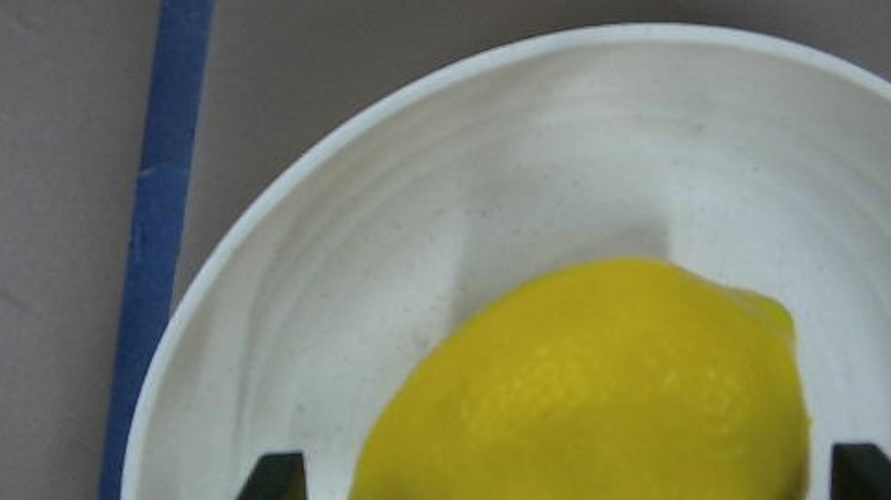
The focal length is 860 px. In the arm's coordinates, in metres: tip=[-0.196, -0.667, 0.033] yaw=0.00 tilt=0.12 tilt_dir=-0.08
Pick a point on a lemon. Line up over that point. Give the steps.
Lemon: pixel (599, 443)
Going straight down, the gripper lands at: (561, 467)
Offset right in the picture ≈ 0.005 m
Offset up in the picture ≈ 0.007 m
Picture right, in the arm's axes = (cos(yaw), sin(yaw)) = (cos(0.00), sin(0.00)) = (1.000, 0.000)
Picture up, in the arm's axes = (-sin(yaw), cos(yaw)) = (0.000, 1.000)
Move = offset right × picture right + offset up × picture up = 0.005 × (1.000, 0.000) + 0.007 × (0.000, 1.000) = (0.005, 0.007) m
Target = tip + move = (-0.196, -0.667) + (0.005, 0.007) = (-0.191, -0.660) m
Length of the move = √(0.005² + 0.007²) = 0.009 m
Lined up already (within 0.02 m)? 0.009 < 0.02, so yes
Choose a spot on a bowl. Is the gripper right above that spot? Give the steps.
Bowl: pixel (756, 162)
Going straight down, the gripper lands at: (561, 467)
Offset right in the picture ≈ 0.047 m
Offset up in the picture ≈ 0.052 m
Picture right, in the arm's axes = (cos(yaw), sin(yaw)) = (cos(0.00), sin(0.00)) = (1.000, 0.000)
Picture up, in the arm's axes = (-sin(yaw), cos(yaw)) = (0.000, 1.000)
Move = offset right × picture right + offset up × picture up = 0.047 × (1.000, 0.000) + 0.052 × (0.000, 1.000) = (0.047, 0.052) m
Target = tip + move = (-0.196, -0.667) + (0.047, 0.052) = (-0.149, -0.615) m
Length of the move = √(0.047² + 0.052²) = 0.070 m
Lined up (within 0.02 m)? 0.070 ≥ 0.02, so no
